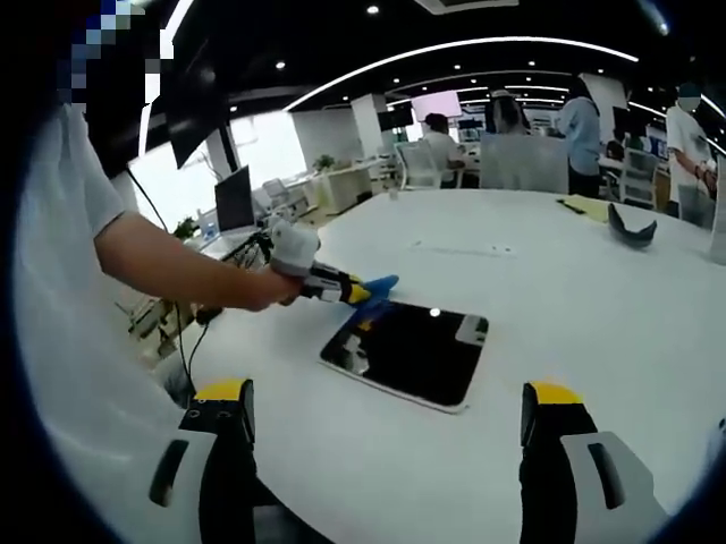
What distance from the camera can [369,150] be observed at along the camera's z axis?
565.8 centimetres

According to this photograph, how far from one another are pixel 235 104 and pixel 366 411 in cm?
522.7

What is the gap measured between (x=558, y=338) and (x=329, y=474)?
0.350 metres

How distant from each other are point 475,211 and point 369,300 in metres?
0.535

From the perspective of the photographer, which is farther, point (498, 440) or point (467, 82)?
point (467, 82)

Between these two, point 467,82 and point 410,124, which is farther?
point 467,82

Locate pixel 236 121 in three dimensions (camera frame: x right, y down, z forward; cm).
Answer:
(-287.8, -313.9, 341.0)

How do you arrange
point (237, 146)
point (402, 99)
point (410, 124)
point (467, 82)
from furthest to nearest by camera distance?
point (402, 99) > point (467, 82) > point (237, 146) > point (410, 124)

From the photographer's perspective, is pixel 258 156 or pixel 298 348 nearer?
pixel 298 348

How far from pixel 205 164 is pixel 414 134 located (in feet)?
14.726

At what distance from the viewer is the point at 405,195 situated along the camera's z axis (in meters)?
1.116

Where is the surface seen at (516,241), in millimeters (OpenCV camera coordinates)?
(340, -87, 517)

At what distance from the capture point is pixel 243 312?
0.532 metres

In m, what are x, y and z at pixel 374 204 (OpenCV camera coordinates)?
(-0.020, -0.340, 1.082)

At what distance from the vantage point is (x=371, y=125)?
523.0 centimetres

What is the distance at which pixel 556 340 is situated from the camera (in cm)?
26.6

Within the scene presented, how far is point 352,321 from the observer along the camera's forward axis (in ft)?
1.340

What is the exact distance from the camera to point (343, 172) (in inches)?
151.55

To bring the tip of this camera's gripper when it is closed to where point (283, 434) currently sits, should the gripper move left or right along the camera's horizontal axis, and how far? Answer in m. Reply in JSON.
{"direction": "left", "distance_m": 0.138}

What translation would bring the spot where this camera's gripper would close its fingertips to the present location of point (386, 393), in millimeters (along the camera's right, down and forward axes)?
(-2, 94, 152)

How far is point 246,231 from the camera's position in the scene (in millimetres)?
776

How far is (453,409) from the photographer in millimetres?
234

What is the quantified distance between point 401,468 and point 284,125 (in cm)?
595.2

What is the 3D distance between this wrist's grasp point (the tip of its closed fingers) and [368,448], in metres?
0.167

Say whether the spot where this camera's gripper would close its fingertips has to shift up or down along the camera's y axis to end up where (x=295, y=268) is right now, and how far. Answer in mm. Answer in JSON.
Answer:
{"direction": "up", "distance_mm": 69}

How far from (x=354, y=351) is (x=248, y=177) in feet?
2.398

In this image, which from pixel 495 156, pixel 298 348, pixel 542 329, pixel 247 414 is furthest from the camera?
pixel 495 156
